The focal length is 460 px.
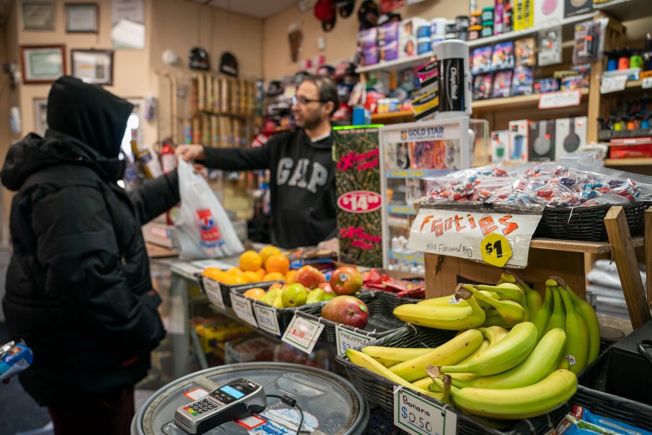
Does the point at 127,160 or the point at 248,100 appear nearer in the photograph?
the point at 127,160

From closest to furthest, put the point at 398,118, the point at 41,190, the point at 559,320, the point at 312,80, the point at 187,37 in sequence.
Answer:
the point at 559,320 → the point at 41,190 → the point at 312,80 → the point at 398,118 → the point at 187,37

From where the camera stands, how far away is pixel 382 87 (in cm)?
418

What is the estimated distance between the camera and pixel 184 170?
248cm

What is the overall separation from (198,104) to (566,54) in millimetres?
3766

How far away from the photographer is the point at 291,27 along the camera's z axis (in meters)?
5.59

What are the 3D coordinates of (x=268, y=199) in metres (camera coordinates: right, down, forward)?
(-0.67, -0.21, 5.33)

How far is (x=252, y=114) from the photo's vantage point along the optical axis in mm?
5828

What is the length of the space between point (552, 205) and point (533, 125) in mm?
2292

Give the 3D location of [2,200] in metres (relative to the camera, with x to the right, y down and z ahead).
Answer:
(-4.04, -0.21, 5.80)

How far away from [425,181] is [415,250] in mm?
479

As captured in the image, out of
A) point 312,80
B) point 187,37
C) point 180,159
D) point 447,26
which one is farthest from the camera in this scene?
point 187,37

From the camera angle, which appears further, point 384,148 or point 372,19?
point 372,19

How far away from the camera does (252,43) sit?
19.9 ft

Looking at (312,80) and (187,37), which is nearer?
(312,80)

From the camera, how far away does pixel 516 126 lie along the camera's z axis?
3.17 m

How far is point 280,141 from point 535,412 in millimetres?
2697

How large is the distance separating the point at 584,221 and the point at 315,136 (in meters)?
2.25

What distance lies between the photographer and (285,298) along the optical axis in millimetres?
1440

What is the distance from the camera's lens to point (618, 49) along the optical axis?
2756mm

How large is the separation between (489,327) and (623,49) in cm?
253

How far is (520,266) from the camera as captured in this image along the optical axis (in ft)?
3.43

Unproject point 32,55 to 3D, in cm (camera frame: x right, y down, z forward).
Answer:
(-319, -176, 504)
